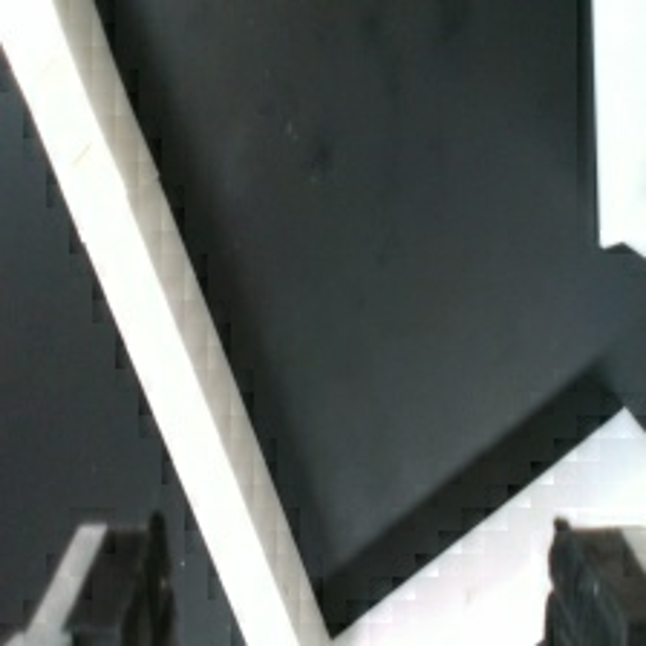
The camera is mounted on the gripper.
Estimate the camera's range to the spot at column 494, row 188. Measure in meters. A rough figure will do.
about 0.19 meters

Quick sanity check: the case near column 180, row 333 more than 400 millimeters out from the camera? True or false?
false

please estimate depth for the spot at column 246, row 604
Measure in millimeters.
about 197 millimeters

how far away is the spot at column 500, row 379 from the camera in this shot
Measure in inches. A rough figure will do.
about 8 inches

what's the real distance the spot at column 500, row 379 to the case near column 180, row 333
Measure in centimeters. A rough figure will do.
about 14 centimeters

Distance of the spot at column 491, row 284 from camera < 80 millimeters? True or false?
false

